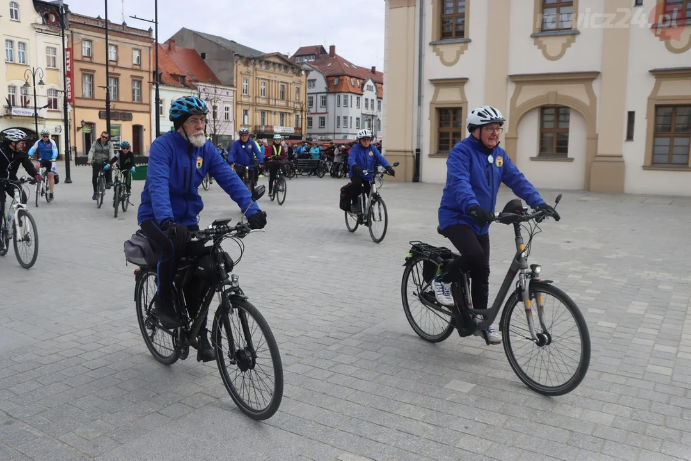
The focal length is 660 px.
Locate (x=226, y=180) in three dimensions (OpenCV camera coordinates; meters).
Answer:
(-0.75, -0.32, 4.19)

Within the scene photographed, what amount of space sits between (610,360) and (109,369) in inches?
139

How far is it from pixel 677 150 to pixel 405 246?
44.0 feet

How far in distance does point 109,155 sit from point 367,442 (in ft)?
45.4

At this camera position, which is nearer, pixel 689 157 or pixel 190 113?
pixel 190 113

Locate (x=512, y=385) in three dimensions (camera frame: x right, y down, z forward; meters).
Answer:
(1.08, 1.00, 4.26)

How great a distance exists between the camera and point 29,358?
4.73 m

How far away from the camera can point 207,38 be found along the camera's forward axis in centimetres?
6844

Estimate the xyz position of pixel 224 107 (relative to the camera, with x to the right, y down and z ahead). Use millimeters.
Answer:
(-12258, -12453, 67188)

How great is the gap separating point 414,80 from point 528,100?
440 cm

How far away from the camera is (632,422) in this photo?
3.69 meters

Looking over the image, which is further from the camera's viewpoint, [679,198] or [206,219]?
[679,198]

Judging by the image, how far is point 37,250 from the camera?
7879 millimetres

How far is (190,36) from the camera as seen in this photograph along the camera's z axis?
69.1 meters

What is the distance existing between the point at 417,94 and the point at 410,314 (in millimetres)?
19645

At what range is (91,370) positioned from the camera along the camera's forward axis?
14.9 ft

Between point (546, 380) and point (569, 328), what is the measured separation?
44cm

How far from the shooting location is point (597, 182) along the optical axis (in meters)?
20.6

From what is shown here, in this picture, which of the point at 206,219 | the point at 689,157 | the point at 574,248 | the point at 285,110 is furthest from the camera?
the point at 285,110

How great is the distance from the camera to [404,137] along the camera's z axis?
2458 centimetres

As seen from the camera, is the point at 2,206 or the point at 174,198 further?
the point at 2,206

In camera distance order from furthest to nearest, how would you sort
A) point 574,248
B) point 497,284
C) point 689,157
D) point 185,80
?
point 185,80 → point 689,157 → point 574,248 → point 497,284

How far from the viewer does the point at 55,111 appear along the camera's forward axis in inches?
1933
